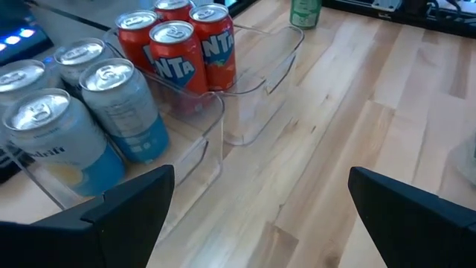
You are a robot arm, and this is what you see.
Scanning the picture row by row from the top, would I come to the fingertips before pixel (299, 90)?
no

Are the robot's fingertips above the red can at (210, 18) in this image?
no

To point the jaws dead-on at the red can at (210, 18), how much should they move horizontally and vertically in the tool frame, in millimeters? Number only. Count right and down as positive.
[-51, -94]

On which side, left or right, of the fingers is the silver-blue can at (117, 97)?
left

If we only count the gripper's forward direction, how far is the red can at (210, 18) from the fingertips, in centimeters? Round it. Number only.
26

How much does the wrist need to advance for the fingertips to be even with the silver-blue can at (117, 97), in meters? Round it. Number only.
0.15

